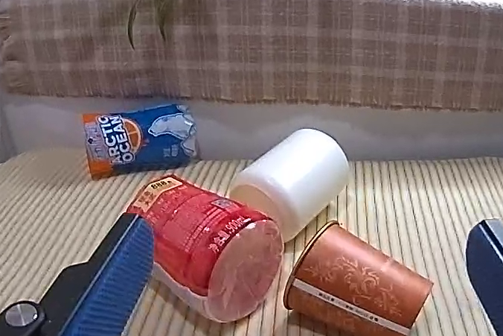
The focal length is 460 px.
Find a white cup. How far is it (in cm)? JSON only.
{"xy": [296, 177], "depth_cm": 36.5}
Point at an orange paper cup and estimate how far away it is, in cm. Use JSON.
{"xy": [360, 289], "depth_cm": 26.5}
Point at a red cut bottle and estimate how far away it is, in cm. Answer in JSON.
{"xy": [222, 248], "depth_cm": 26.3}
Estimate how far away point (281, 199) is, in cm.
34.8
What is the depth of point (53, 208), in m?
0.389
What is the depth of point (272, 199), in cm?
34.7
